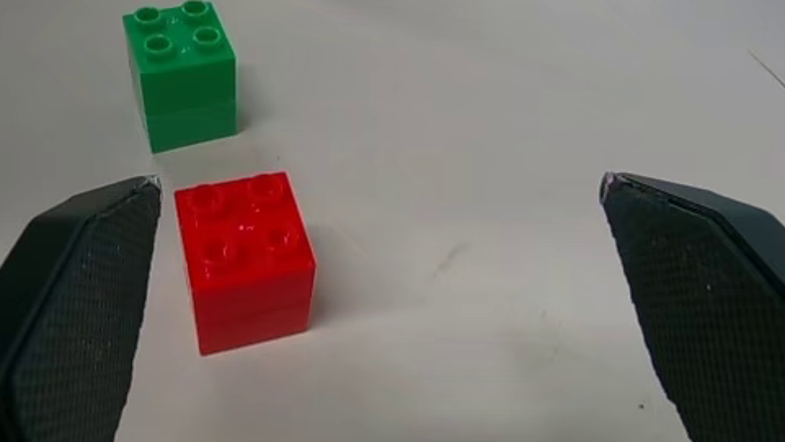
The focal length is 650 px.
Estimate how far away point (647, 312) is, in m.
0.09
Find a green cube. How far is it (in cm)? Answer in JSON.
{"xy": [183, 59], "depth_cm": 19.0}
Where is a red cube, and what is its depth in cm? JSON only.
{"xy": [243, 238], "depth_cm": 15.1}
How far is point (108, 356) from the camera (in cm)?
7.7
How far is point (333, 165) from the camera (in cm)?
21.4
